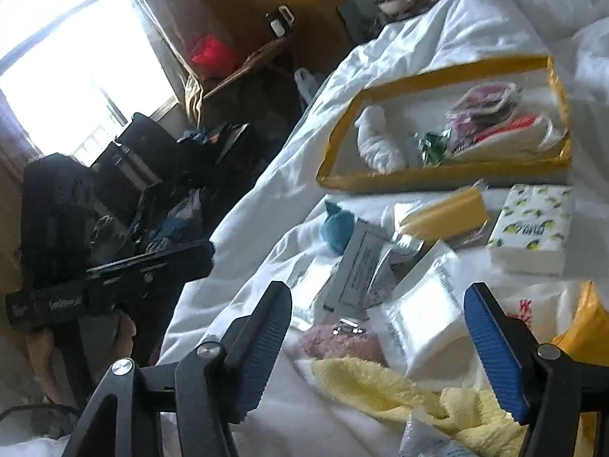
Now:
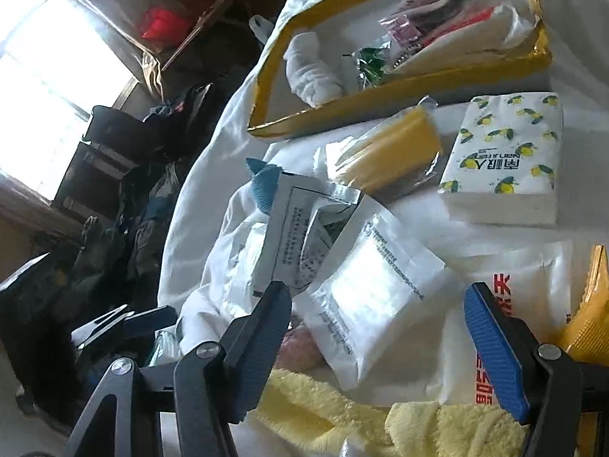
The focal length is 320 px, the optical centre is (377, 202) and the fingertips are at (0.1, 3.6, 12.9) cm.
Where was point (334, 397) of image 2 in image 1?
[401, 378]
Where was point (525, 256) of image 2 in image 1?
[542, 288]
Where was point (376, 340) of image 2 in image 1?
[427, 346]
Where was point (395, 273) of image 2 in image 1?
[450, 299]
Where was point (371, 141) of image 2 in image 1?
[434, 207]
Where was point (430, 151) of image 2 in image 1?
[480, 219]
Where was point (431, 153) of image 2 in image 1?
[481, 221]
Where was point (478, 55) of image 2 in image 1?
[519, 153]
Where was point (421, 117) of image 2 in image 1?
[476, 195]
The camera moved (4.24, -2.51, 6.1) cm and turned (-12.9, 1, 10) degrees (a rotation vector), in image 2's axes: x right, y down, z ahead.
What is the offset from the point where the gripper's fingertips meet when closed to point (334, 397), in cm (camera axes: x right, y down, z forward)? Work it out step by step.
Same point in image 1: (401, 378)
Lens distortion: large, but it has little effect on this depth
Without the rotation = (401, 378) rotated by (12.9, -1, -10) degrees = (415, 288)
Disparity in y = 288 - 397 = -109 px
Pixels from centre = 288 - 202 = 86 px
Depth = (focal length * move down - pixels from centre * move ahead) / disparity = (320 * (-2.51) - 86 * 6.1) / (-109) = (-803.2 - 524.6) / (-109) = -1327.8 / (-109) = 12.2 cm
Right of the camera: about -1.9 cm
Down from the camera: about 8.7 cm
Offset = (right, down, depth) - fingertips = (-1.9, 8.7, 12.2) - (0.1, 3.6, 12.9) = (-2.0, 5.1, -0.7) cm
Between the fingers? no
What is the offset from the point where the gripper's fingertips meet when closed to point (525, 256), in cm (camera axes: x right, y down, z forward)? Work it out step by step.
Same point in image 1: (542, 288)
Lens distortion: too large to triangulate
Depth by eye: about 12.2 cm
Right of the camera: about 6.2 cm
Down from the camera: about 2.3 cm
Offset = (right, down, depth) - fingertips = (6.2, 2.3, 12.2) - (0.1, 3.6, 12.9) = (6.1, -1.3, -0.7) cm
Between the fingers? no
